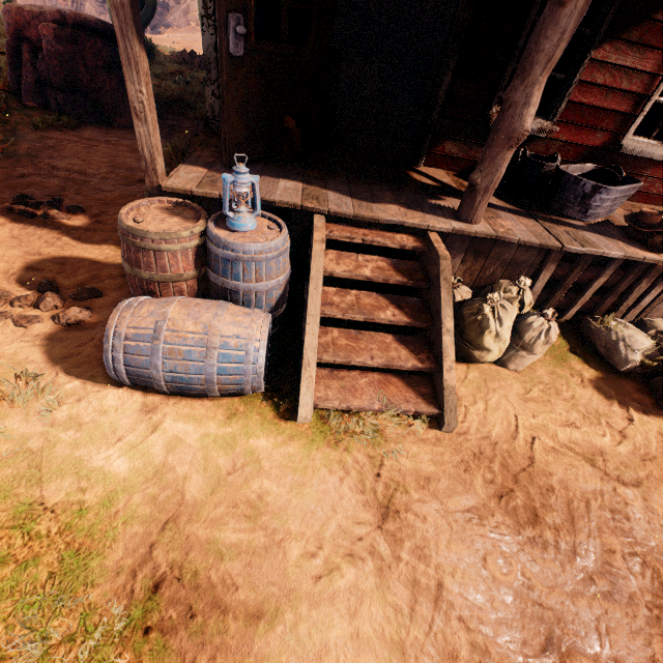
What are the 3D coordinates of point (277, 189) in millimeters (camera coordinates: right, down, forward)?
(-535, -1401, 3260)

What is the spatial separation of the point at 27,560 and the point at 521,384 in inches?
151

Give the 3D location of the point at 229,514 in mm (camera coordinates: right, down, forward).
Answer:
(-591, 1058, 1919)

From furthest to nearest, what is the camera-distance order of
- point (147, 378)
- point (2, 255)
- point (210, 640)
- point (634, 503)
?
point (2, 255), point (634, 503), point (147, 378), point (210, 640)

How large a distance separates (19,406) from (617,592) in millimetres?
3968

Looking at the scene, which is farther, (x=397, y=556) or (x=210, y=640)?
(x=397, y=556)

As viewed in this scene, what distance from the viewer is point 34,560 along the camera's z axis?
1.60m

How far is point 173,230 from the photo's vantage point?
2355 millimetres

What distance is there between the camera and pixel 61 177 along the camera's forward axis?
4605 millimetres

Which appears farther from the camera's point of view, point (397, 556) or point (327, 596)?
point (397, 556)

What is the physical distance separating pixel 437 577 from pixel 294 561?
2.76 ft

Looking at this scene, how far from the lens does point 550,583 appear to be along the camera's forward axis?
2.04m

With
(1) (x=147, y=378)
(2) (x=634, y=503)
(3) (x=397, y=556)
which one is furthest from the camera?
(2) (x=634, y=503)

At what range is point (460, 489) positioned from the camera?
2352 millimetres

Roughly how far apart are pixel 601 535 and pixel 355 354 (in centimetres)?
214

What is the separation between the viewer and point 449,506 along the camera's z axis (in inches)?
88.1

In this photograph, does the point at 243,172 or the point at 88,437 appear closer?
the point at 88,437

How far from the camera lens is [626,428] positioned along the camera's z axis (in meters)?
3.10

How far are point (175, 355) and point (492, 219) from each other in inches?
137

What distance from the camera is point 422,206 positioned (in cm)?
357

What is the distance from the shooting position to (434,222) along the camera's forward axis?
131 inches

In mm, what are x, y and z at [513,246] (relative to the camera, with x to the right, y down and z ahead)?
(1952, -917, 3559)

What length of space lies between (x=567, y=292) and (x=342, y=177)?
10.3ft
